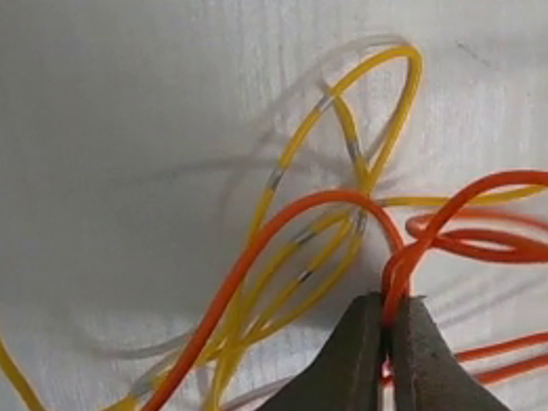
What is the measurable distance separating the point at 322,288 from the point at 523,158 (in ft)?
0.14

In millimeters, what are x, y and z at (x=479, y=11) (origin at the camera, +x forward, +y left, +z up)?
(124, -31, 30)

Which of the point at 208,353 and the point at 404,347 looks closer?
the point at 404,347

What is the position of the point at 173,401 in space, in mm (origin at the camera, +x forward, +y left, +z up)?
(141, 18, -33)

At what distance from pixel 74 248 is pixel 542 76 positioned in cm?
7.8

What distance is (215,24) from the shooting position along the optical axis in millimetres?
114

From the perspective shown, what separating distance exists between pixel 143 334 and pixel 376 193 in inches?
1.69

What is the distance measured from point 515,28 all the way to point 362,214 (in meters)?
0.04

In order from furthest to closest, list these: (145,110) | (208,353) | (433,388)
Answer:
(208,353), (145,110), (433,388)

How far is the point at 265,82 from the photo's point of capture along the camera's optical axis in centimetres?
12.0

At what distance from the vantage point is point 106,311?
0.13m

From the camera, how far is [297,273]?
137 millimetres

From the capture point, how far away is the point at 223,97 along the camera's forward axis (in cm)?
11.9

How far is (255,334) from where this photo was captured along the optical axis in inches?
5.49

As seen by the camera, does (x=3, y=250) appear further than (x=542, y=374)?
No

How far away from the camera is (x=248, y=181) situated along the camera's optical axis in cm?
12.6

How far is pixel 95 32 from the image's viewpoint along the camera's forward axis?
11.1 centimetres

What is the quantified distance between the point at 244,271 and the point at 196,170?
0.02 m

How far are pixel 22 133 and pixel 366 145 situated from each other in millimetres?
49

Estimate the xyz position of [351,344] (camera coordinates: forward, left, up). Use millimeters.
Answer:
(114, -10, -20)

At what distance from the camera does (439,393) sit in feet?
0.31

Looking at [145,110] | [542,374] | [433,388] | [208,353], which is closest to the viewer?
[433,388]

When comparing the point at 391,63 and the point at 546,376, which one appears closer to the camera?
the point at 391,63
